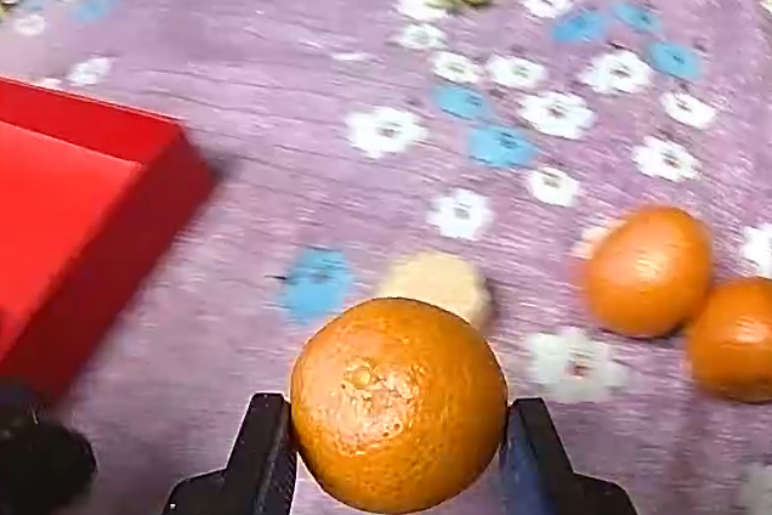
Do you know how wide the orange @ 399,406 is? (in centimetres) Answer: For the orange @ 399,406, the width is 3.4 cm.
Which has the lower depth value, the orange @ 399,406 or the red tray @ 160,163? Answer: When the orange @ 399,406 and the red tray @ 160,163 are compared by distance to the camera, the closer is the orange.
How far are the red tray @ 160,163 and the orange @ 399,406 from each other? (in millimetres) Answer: The Euclidean distance from the red tray @ 160,163 to the orange @ 399,406 measures 173 mm.
